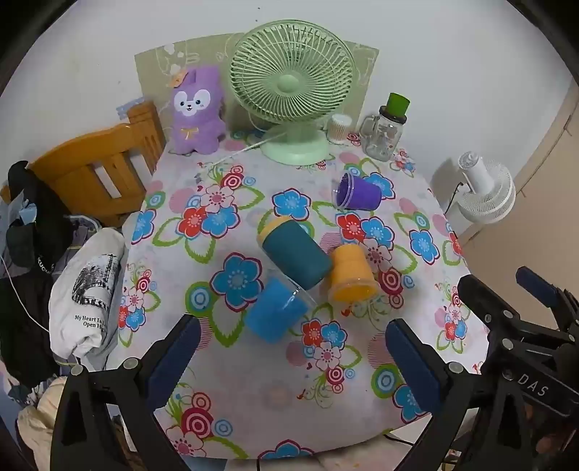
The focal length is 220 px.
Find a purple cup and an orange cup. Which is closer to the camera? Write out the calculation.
Purple cup: pixel (353, 192), depth ~ 37.5 cm
Orange cup: pixel (353, 282), depth ~ 27.8 cm
Depths: 27.8 < 37.5
Closer: orange cup
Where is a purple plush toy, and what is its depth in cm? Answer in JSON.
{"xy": [198, 94], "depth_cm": 36.9}
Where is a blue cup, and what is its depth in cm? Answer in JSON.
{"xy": [282, 301], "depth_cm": 26.0}
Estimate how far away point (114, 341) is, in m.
0.372
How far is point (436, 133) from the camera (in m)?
0.590
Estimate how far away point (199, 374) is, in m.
0.266
